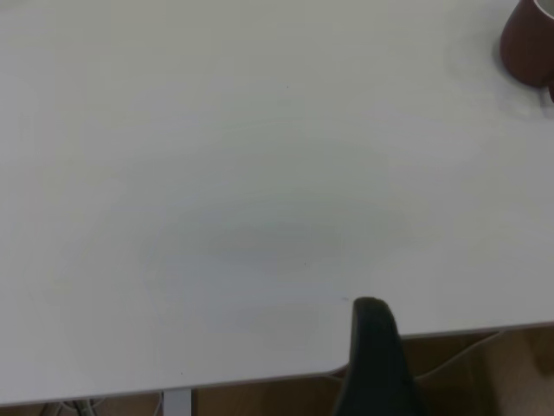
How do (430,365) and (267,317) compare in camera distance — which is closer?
(267,317)

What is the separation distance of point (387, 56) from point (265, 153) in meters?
0.18

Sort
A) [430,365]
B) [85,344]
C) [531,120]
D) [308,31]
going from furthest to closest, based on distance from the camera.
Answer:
1. [430,365]
2. [308,31]
3. [531,120]
4. [85,344]

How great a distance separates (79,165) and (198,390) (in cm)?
79.4

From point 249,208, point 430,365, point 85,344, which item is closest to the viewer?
point 85,344

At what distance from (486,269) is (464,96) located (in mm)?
191

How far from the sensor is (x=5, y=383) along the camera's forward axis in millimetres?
449

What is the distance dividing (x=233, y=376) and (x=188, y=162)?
214 mm

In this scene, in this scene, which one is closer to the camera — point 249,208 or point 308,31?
point 249,208

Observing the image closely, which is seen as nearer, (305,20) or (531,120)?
(531,120)

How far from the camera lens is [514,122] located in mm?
548

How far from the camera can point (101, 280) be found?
485 mm

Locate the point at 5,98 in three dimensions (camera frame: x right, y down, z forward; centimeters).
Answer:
(-29.4, -12.3, 56.8)

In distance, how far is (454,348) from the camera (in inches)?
52.16

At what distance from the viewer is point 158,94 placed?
56.9 centimetres

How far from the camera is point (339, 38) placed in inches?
23.49

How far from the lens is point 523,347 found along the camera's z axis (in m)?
1.32

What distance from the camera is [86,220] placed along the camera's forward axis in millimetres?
509

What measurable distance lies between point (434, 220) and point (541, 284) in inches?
4.24

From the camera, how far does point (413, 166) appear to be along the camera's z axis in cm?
52.9

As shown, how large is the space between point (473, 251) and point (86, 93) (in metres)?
0.42

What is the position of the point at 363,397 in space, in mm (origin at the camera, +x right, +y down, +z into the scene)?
(13, 30, 88)

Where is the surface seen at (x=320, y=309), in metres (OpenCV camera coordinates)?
(0.034, 0.085, 0.471)
